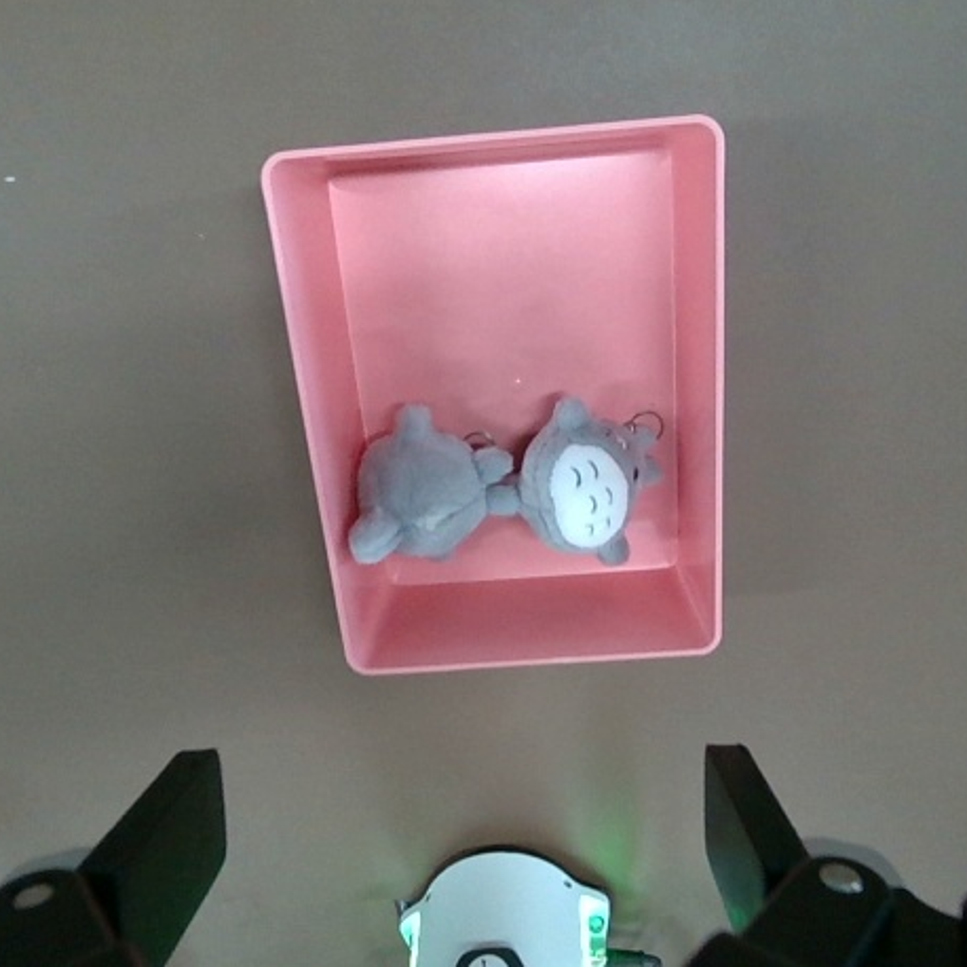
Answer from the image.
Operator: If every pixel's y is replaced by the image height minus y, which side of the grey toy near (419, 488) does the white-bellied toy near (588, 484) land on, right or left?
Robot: right
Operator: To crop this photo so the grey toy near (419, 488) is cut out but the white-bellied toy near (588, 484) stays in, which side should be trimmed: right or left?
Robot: left
